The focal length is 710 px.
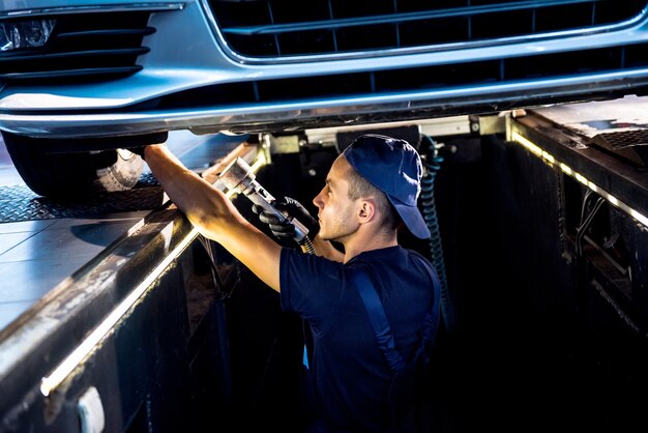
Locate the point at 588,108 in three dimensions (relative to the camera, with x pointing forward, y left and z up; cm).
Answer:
(377, -140, 57)

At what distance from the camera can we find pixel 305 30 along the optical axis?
1876 millimetres

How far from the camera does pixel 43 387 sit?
1237 mm

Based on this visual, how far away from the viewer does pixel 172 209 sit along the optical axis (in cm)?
227

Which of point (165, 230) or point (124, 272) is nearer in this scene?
point (124, 272)

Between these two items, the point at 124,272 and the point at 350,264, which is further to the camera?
the point at 350,264

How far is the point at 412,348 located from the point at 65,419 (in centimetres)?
103

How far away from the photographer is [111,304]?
154 cm

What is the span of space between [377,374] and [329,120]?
724mm

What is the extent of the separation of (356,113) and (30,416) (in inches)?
43.5

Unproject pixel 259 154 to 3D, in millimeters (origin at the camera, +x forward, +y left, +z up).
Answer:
(3916, 356, 338)

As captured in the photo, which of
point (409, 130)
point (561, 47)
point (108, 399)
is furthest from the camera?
point (409, 130)

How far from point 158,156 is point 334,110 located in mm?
762

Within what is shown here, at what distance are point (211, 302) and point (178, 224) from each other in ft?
1.29

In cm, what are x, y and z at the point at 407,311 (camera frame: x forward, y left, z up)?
(197, -23, -26)

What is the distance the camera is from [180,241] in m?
2.11

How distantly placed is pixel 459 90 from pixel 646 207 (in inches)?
22.9

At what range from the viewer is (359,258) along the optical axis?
204cm

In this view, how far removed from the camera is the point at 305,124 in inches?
82.6

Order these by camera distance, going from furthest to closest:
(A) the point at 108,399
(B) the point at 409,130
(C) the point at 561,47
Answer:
(B) the point at 409,130
(C) the point at 561,47
(A) the point at 108,399

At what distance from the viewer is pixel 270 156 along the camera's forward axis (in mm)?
4172

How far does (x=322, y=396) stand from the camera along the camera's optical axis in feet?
6.88

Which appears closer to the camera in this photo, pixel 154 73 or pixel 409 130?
pixel 154 73
